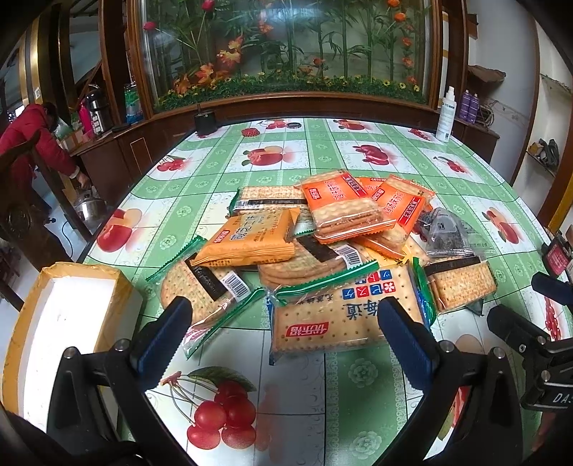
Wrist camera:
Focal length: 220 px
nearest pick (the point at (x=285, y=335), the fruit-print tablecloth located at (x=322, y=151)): The point at (x=285, y=335)
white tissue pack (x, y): Not visible
